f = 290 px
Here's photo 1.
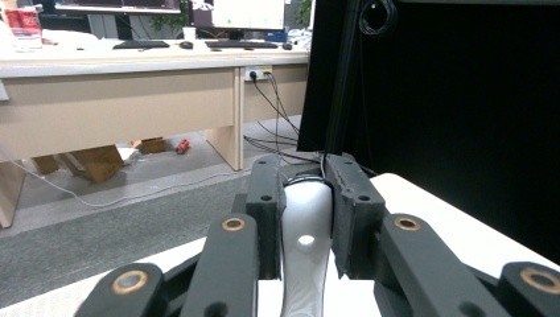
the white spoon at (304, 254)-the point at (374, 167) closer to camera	the white spoon at (304, 254)
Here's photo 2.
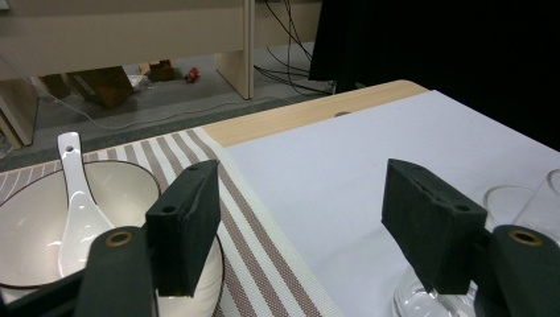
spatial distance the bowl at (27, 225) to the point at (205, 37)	150 centimeters
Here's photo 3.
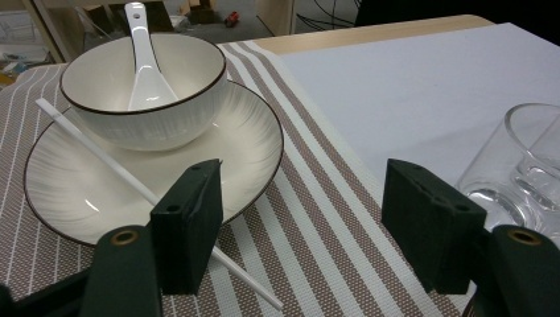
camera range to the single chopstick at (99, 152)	19 centimeters
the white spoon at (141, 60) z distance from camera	24 centimeters
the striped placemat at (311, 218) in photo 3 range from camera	21 centimeters
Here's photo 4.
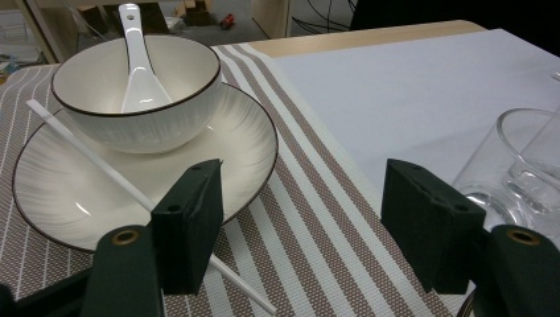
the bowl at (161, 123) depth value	18 centimeters
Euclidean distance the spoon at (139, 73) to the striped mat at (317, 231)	19 centimeters
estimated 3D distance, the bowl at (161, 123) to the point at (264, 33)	201 centimeters
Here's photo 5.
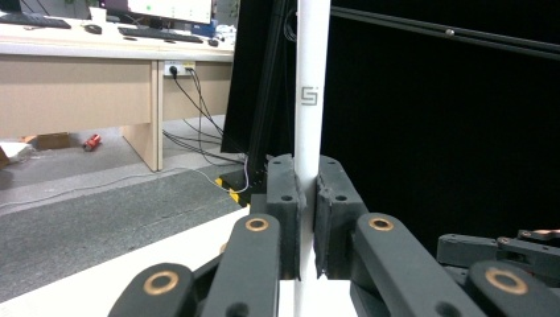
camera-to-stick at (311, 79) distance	8 centimeters
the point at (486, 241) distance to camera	23 centimeters
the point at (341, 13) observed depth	122 centimeters
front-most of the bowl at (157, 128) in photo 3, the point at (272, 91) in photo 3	the bowl at (157, 128) in photo 3
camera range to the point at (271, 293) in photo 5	5 centimeters
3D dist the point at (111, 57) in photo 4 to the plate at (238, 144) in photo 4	12 centimeters
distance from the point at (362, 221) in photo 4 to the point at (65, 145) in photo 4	24 centimeters
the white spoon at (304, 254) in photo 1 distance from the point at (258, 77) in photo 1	166 centimeters
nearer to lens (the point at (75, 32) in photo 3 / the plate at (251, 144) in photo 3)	the plate at (251, 144) in photo 3
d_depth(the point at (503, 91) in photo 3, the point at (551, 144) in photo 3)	16 centimeters
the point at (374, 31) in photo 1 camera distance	130 centimeters
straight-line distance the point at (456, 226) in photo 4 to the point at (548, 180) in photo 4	13 centimeters
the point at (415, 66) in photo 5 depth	107 centimeters
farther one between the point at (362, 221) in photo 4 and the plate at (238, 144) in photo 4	the plate at (238, 144) in photo 4
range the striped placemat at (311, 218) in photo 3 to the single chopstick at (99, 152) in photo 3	16 centimeters
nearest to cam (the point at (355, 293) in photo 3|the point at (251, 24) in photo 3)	the point at (355, 293) in photo 3
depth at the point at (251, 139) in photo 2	44 centimeters
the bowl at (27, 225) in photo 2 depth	21 centimeters
